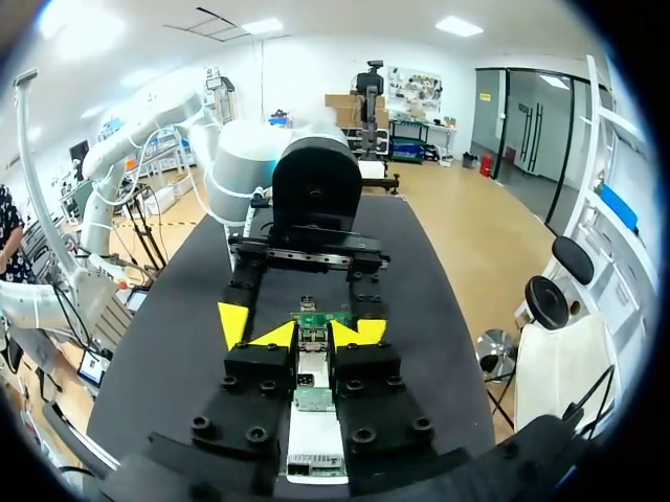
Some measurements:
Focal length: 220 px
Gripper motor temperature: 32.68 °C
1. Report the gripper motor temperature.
32.68 °C
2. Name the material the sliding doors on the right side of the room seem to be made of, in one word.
Glass
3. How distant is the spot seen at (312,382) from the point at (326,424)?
133 millimeters
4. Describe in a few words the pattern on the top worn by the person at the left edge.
Dark with small light spots
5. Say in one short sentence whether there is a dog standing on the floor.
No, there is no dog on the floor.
